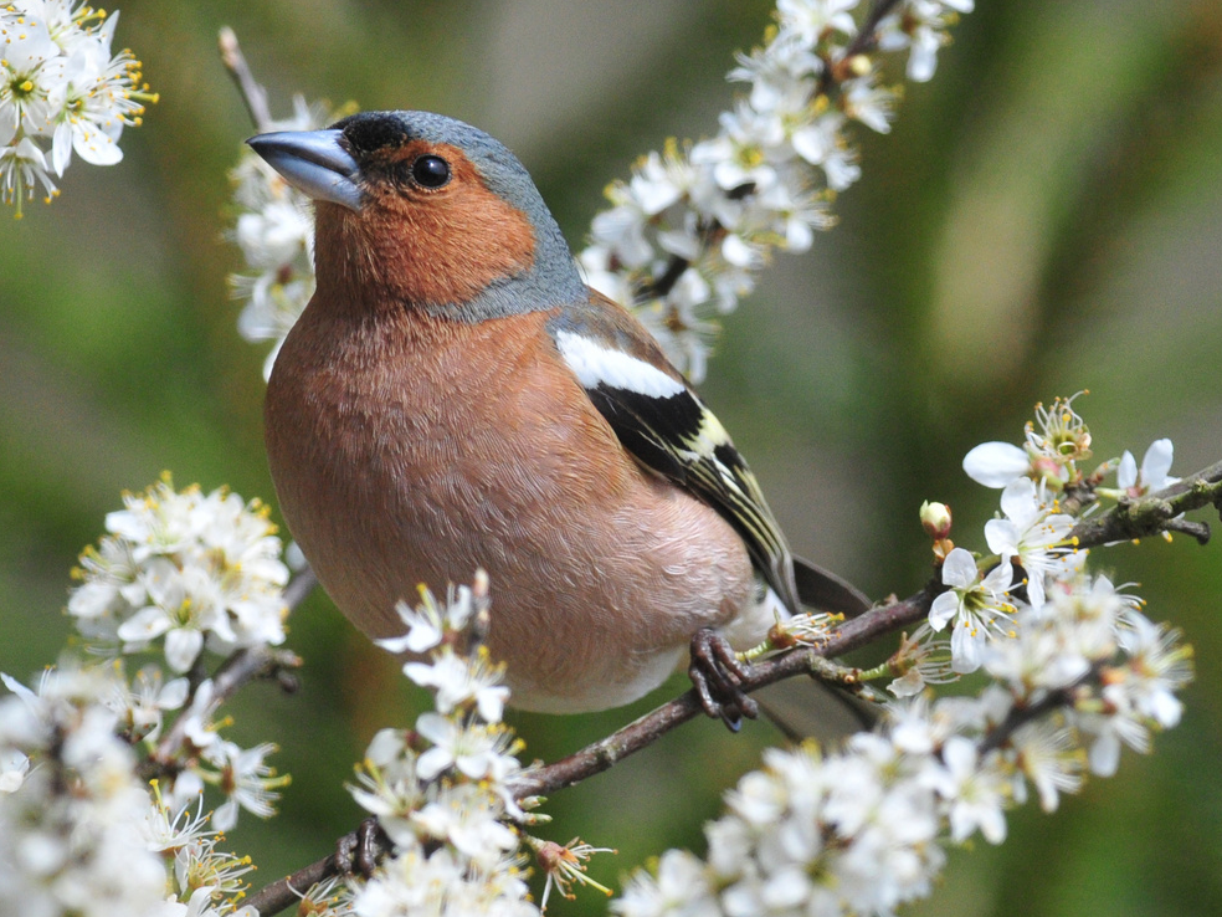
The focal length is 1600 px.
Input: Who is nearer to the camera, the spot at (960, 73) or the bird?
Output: the bird
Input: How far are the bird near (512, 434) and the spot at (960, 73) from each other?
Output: about 134 mm
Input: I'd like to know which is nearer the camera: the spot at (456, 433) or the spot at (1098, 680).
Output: the spot at (1098, 680)
